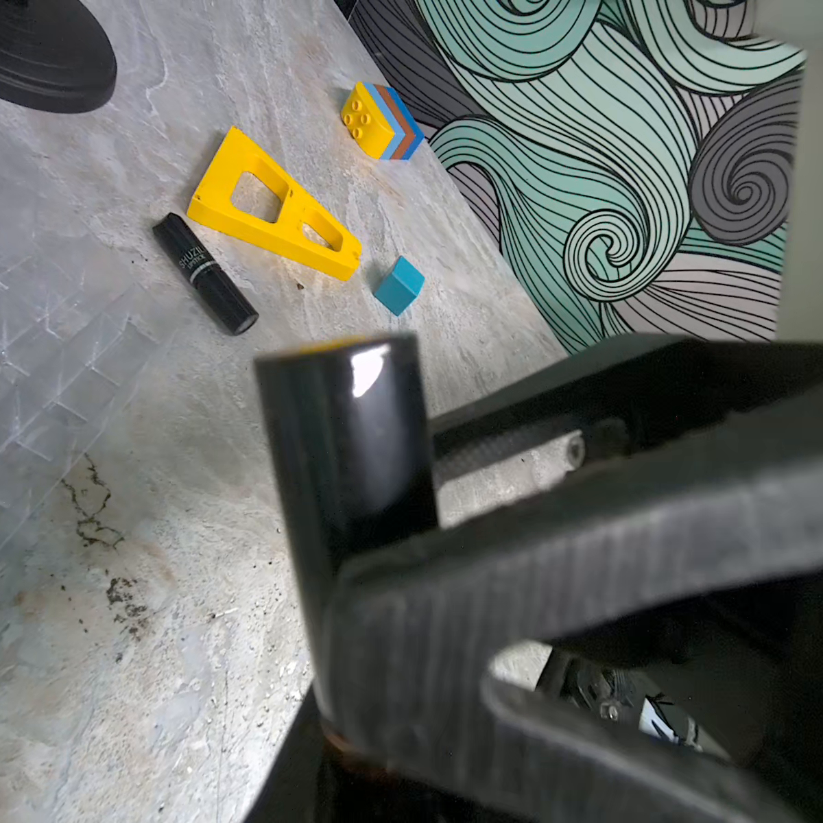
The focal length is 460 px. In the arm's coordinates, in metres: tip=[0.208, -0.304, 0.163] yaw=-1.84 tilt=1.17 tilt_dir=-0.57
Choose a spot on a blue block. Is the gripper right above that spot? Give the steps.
Blue block: pixel (397, 293)
Going straight down, the gripper lands at: (194, 724)
Gap right in the image ≈ 0.090 m
Gap up in the image ≈ 0.294 m
Image right, in the arm's axes = (cos(yaw), sin(yaw)) = (cos(-1.84), sin(-1.84)) = (-0.266, -0.964)
Image up, in the arm's axes = (-sin(yaw), cos(yaw)) = (0.964, -0.266)
Move = gap right * image right + gap up * image up = 0.090 * (-0.266, -0.964) + 0.294 * (0.964, -0.266) = (0.259, -0.165) m
Goal = tip + move = (0.208, -0.304) + (0.259, -0.165) = (0.467, -0.469) m
Distance to move = sqrt(0.259^2 + (-0.165)^2) = 0.307 m
Lined up (within 0.02 m)? 0.307 >= 0.02, so no
